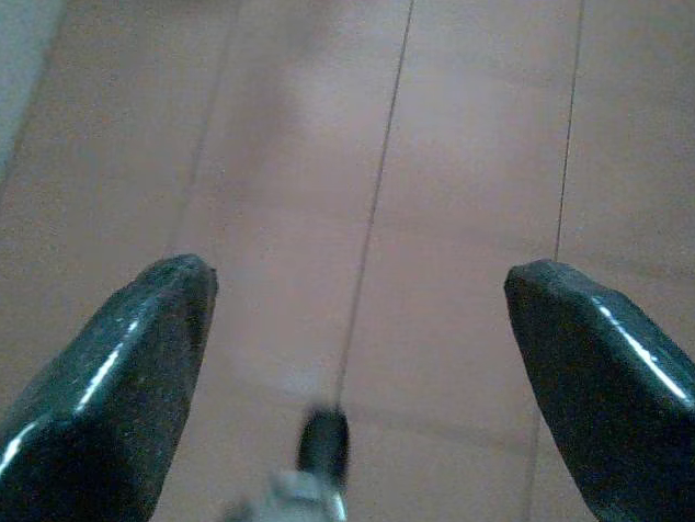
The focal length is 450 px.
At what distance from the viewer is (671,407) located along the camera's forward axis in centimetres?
5.7

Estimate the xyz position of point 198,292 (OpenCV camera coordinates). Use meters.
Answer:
(-0.030, 0.006, 0.089)

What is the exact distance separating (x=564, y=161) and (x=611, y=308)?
2.427 feet

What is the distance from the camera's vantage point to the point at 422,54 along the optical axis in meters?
0.749

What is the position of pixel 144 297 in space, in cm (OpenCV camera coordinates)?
(-3.3, 0.6, 7.2)

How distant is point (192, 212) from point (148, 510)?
67.6cm

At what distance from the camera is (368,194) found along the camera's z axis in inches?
27.87

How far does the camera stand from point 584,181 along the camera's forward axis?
0.713 metres

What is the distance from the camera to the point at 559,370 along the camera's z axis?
7.8 cm

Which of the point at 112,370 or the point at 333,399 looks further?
the point at 333,399

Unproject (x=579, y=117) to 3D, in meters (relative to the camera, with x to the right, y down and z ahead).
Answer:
(0.387, -0.239, 0.737)

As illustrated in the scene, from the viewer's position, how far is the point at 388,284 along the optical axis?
0.683 meters

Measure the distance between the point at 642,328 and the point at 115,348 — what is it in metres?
0.076

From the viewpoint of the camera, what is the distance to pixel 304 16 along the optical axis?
0.771m

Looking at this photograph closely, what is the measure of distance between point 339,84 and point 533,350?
0.728 meters

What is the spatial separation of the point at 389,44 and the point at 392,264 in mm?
381

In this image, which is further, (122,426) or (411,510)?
(411,510)

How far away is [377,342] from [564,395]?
0.599 metres

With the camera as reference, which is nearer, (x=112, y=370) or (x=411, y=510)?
(x=112, y=370)

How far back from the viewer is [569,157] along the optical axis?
72.1 centimetres

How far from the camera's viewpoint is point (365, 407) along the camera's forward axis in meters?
0.651
